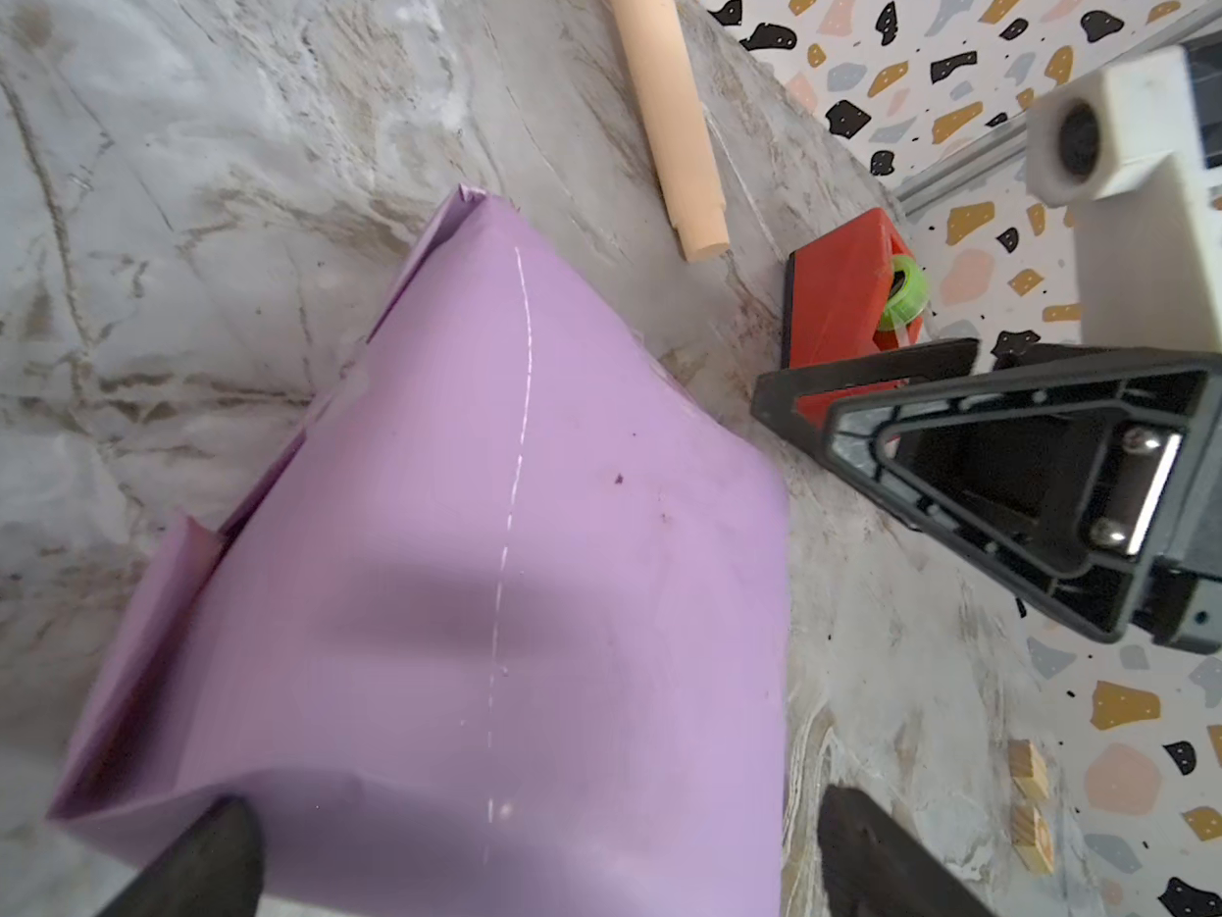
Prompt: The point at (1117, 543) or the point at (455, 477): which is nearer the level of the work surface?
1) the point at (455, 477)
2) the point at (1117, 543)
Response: 1)

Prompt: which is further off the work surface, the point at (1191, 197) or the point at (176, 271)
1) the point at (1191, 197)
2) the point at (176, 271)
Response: 1)

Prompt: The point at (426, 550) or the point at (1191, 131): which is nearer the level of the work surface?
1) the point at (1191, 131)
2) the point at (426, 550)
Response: 2)

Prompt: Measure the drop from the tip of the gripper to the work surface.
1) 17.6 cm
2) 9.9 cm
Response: 2)

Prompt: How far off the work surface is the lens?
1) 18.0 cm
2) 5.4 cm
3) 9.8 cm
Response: 1)

